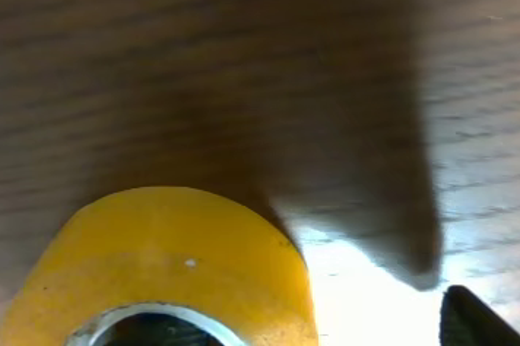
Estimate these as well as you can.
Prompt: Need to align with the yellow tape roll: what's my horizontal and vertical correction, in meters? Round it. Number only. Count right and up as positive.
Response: (-0.02, +0.03)

